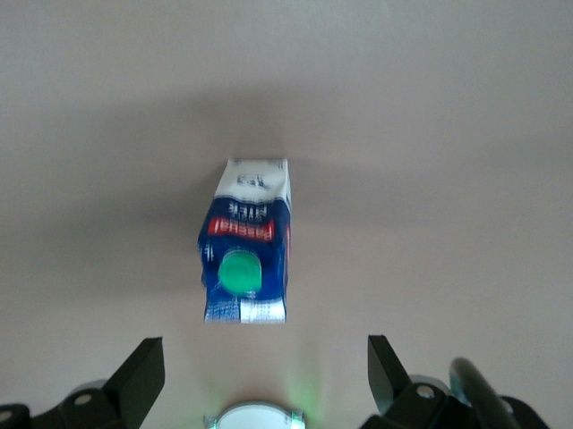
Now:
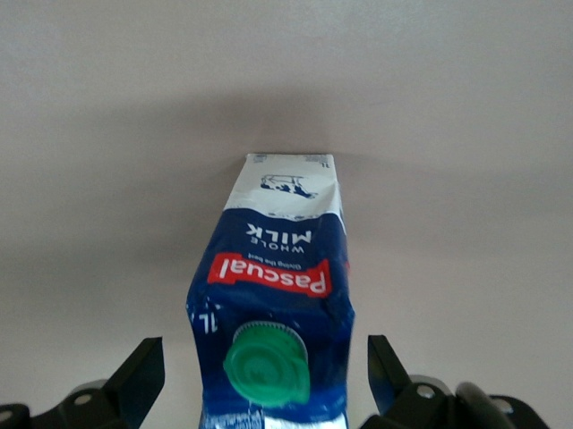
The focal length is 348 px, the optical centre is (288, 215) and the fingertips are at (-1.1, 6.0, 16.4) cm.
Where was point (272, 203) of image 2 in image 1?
[244, 192]
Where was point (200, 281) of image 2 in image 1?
[204, 233]
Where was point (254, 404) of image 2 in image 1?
[234, 295]
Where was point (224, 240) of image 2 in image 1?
[215, 213]
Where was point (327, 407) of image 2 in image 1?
[273, 295]
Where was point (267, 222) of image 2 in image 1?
[241, 203]
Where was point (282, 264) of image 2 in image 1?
[249, 224]
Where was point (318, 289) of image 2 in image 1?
[267, 235]
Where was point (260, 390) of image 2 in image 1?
[237, 284]
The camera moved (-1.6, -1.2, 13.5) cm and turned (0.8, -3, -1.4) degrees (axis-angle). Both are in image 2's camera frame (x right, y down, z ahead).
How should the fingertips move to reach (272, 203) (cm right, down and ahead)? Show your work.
In image 1: (244, 192)
Lens distortion: small
With the camera's turn undone = (244, 192) rotated by (-0.8, 3, 1.4) degrees = (263, 196)
Disparity in x = 263 - 272 = -9 px, too small to triangulate
Depth by eye ≈ 22.5 cm
Right of the camera = (x - centre x) · depth / focal length = (272 - 288) · 22.5 / 348 = -1.0 cm
Down from the camera = (y - centre y) · depth / focal length = (203 - 215) · 22.5 / 348 = -0.8 cm
From the fingertips = (right, down, depth) - fingertips = (-1.0, -0.8, 22.5) - (-1.1, 6.0, 16.4) = (0.1, -6.8, 6.1) cm
Between the fingers? no
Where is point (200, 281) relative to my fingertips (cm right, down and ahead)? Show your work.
In image 1: (204, 233)
Lens distortion: small
With the camera's turn undone = (204, 233) rotated by (-0.8, 3, 1.4) degrees = (223, 236)
Disparity in y = 236 - 281 = -45 px
Pixels from centre = 236 - 215 = 21 px
Depth = (focal length · move down - pixels from centre · move ahead) / disparity = (348 · (-1.2) - 21 · 13.5) / (-45) = (-417.6 - 283.5) / (-45) = -701.1 / (-45) = 15.6 cm
Right of the camera = (x - centre x) · depth / focal length = (200 - 288) · 15.6 / 348 = -3.9 cm
Down from the camera = (y - centre y) · depth / focal length = (281 - 215) · 15.6 / 348 = 3.0 cm
From the fingertips = (right, down, depth) - fingertips = (-3.9, 3.0, 15.6) - (-1.1, 6.0, 16.4) = (-2.8, -3.0, -0.8) cm
Between the fingers? no
